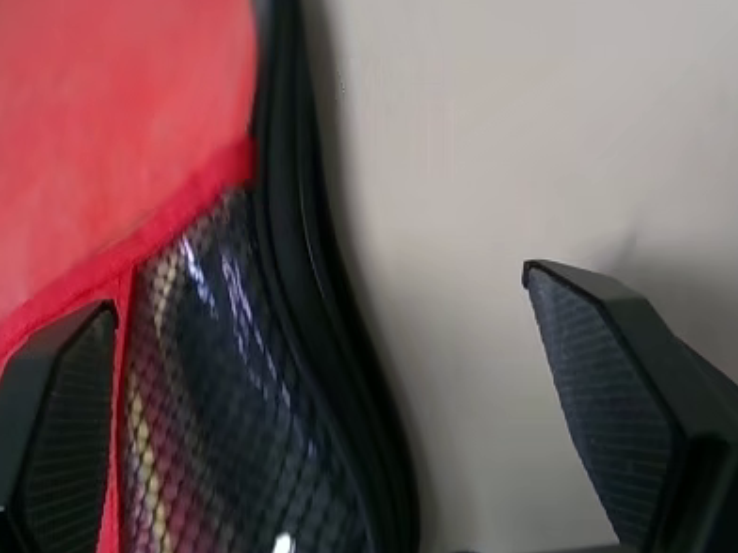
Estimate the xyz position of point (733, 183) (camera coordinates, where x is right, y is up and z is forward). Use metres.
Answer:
(0.075, 0.019, 0.157)

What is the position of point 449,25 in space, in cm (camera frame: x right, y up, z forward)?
(2.1, 6.6, 19.4)

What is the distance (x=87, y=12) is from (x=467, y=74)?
0.442 feet

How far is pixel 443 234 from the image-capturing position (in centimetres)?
18.2

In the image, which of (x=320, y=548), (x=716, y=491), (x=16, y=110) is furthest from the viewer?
(x=16, y=110)

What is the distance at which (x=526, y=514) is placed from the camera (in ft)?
0.519

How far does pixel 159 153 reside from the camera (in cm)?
20.9

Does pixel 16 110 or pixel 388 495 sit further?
pixel 16 110

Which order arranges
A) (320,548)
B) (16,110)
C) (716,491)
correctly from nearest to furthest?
(716,491)
(320,548)
(16,110)

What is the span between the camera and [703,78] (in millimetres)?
165

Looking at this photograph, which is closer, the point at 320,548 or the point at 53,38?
the point at 320,548

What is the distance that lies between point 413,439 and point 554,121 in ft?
0.267

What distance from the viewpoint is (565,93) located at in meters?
0.177

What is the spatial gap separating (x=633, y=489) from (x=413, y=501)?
7.7 centimetres

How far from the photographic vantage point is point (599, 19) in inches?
6.99

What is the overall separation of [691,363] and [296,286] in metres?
0.103

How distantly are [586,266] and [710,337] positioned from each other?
0.095 feet

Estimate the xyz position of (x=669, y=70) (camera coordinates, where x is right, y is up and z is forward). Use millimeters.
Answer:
(67, 46, 168)

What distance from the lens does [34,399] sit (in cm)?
9.4

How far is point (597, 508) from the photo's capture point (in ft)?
0.503

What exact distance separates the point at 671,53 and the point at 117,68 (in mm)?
158

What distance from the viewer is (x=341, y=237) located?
193 millimetres
